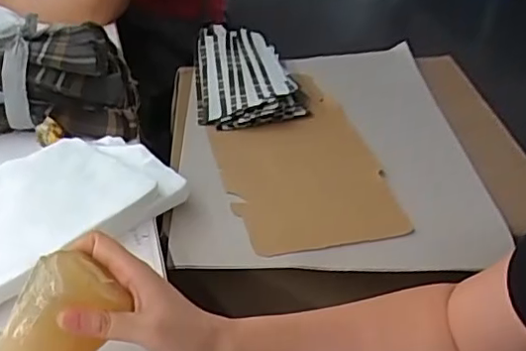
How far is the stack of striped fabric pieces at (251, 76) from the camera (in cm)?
89.9
